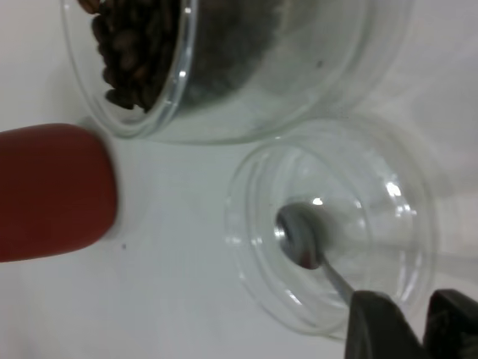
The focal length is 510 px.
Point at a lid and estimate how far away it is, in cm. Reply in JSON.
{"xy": [345, 168], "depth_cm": 20.1}
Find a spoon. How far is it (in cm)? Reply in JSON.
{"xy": [302, 233], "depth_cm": 21.6}
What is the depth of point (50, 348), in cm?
57.5
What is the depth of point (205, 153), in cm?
27.2
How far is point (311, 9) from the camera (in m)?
0.19
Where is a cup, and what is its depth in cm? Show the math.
Position in the image: (39, 187)
Opposite edges: (26, 128), (48, 256)
Span in the image = sqrt((48 - 26)**2 + (256 - 128)**2) = 130 px
Physical span ~ 8.7 cm
Depth = focal length * physical span / span in the image = 510 * 8.7 / 130 = 34.1 cm
